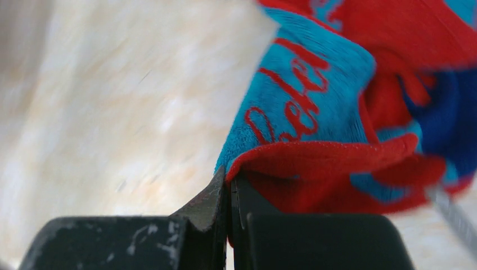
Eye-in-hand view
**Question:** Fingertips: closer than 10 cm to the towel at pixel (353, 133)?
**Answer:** Yes.

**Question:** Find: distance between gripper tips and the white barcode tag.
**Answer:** 17.9 cm.

